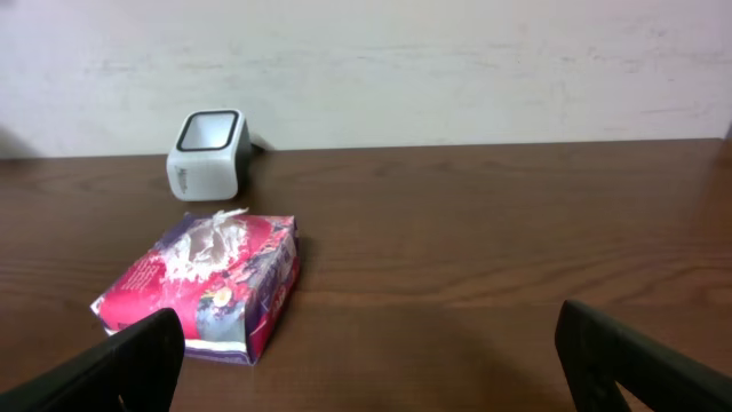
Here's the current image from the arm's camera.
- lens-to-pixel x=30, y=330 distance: 12.3 inches
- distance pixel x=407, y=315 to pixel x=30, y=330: 12.7 inches
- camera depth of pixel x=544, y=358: 10.6 inches
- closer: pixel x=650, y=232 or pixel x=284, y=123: Pixel x=650, y=232
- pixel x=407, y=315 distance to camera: 12.2 inches
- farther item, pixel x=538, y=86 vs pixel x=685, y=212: Pixel x=538, y=86
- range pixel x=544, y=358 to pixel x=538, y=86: 16.7 inches
